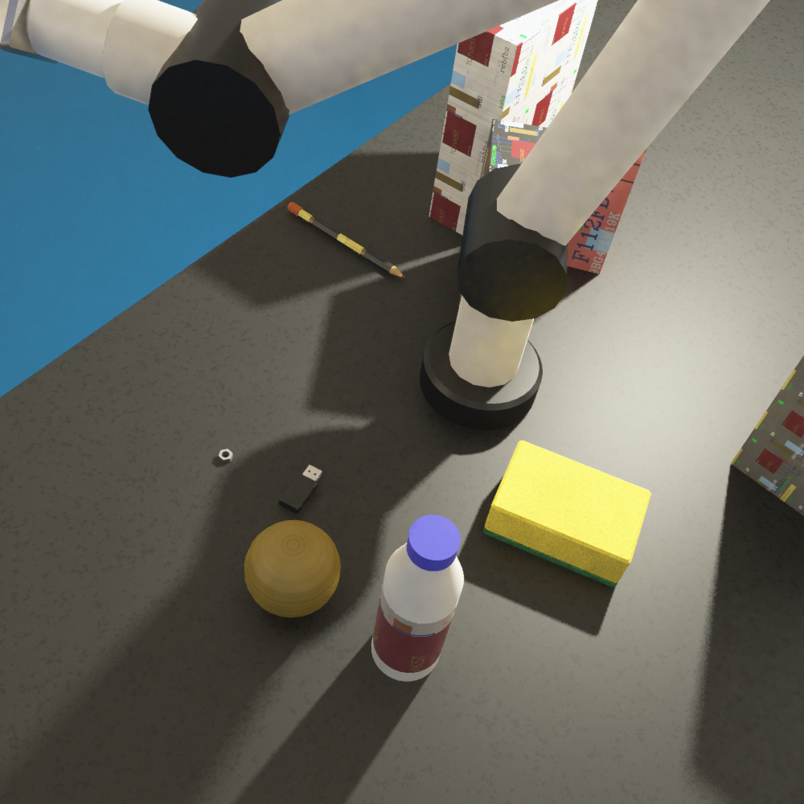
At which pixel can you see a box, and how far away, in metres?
(506, 89), 0.789 metres

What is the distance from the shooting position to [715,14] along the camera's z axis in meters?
0.497

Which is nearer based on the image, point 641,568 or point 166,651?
point 166,651

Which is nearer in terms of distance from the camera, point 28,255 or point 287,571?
point 287,571

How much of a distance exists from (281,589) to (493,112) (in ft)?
1.511

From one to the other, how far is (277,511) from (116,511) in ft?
0.393

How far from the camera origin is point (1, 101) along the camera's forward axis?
206.8 cm

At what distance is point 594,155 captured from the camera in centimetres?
57.6

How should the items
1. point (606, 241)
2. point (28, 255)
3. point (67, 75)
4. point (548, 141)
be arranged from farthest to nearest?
point (67, 75)
point (28, 255)
point (606, 241)
point (548, 141)

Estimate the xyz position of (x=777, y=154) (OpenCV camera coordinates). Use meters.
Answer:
(0.441, -0.290, 1.077)

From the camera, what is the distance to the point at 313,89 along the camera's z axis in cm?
53.4

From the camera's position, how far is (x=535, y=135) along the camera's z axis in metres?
0.787

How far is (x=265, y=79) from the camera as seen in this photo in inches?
20.58

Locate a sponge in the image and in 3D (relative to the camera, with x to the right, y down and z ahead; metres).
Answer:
(568,513), at (0.124, 0.083, 0.685)

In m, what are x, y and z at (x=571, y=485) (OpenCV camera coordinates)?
(0.129, 0.064, 0.701)

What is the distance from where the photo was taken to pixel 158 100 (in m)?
0.530

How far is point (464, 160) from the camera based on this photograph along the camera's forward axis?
34.08 inches

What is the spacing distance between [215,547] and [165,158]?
4.980 feet

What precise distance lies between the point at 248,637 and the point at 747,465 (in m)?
0.431
